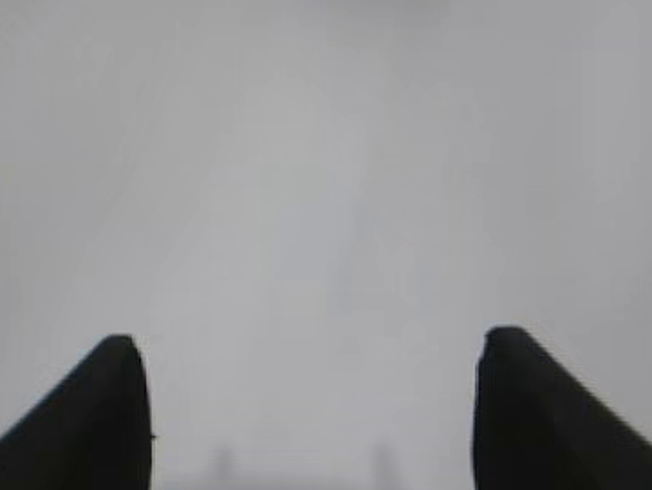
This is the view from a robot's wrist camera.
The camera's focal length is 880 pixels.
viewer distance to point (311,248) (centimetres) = 34.0
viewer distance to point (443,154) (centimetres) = 36.9
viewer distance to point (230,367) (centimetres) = 31.0
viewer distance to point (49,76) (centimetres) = 38.5
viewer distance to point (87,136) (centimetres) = 36.7
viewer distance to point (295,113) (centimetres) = 37.9
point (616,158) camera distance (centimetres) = 37.2
